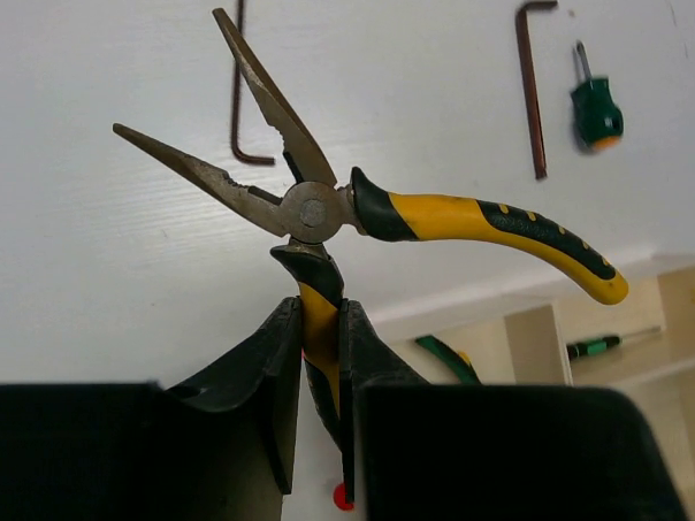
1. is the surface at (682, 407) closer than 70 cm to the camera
yes
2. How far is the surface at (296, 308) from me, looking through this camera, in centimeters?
13 cm
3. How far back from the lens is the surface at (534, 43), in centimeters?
41 cm
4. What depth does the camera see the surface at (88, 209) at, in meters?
0.32 m
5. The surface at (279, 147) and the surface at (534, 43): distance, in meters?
0.25 m
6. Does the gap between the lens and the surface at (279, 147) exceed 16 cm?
yes
